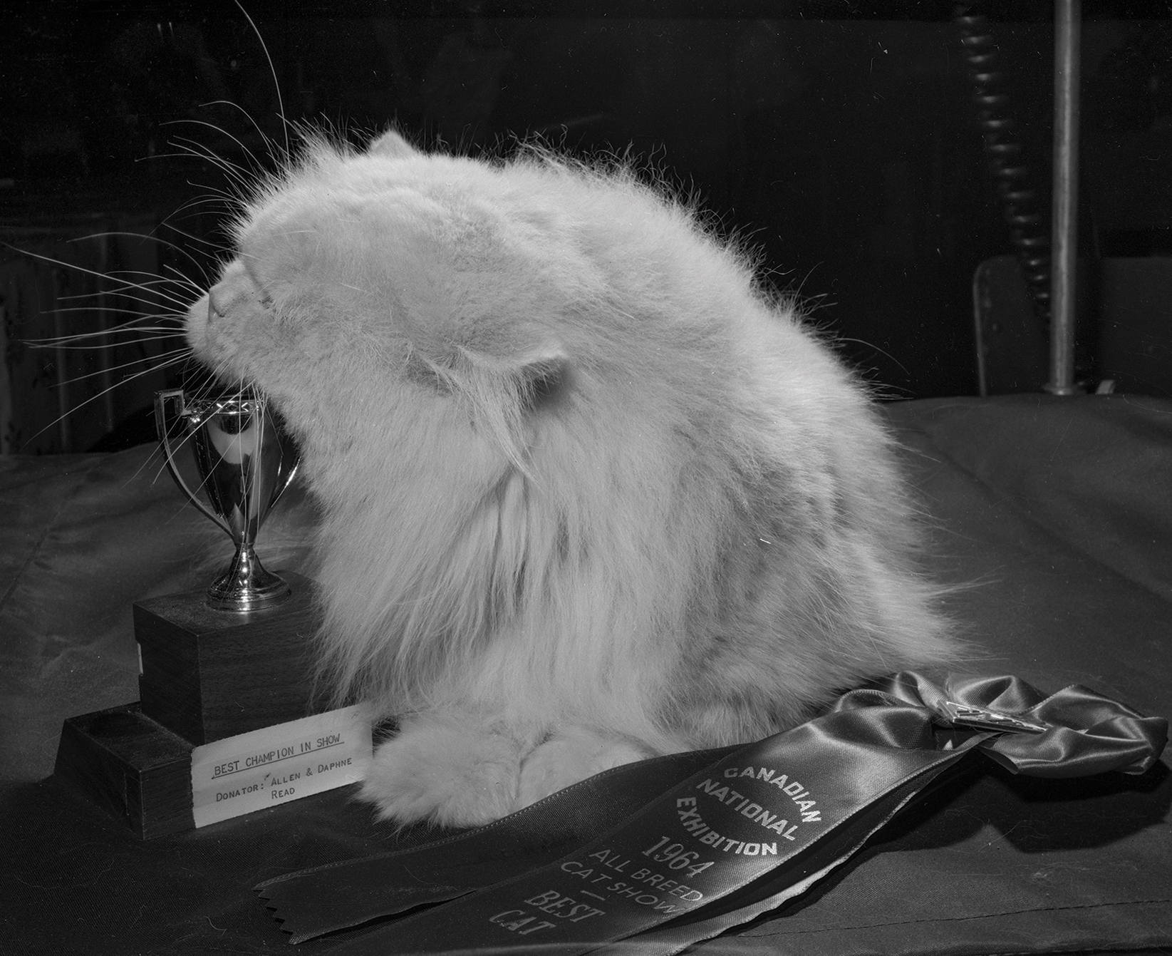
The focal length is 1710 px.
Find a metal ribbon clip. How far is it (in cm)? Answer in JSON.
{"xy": [984, 718], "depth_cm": 89.7}
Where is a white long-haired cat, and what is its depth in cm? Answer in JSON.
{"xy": [563, 473], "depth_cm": 86.0}
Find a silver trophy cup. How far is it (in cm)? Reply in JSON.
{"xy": [232, 480], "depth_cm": 90.9}
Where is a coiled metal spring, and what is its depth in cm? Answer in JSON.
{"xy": [1007, 160], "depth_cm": 144.4}
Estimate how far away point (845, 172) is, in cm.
146.6
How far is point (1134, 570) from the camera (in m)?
1.202
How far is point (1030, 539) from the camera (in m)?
1.271
